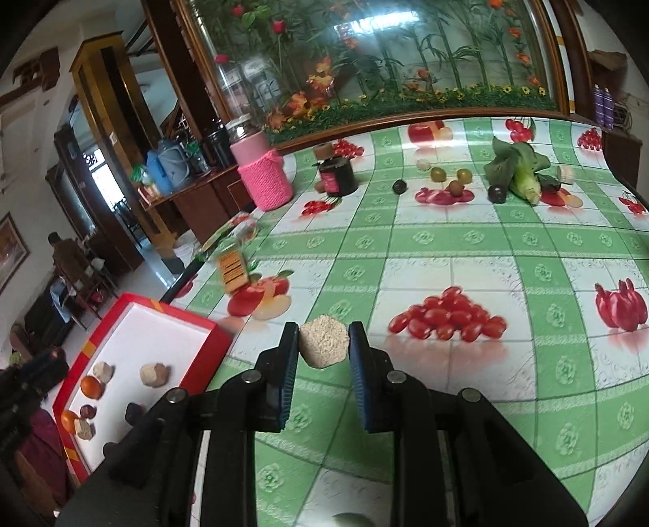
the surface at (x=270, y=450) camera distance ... 0.138 m
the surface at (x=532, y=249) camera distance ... 0.186 m
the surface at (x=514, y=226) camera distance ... 0.219 m
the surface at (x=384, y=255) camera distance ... 0.258 m
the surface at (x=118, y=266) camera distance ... 2.898 m
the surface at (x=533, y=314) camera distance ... 0.142 m
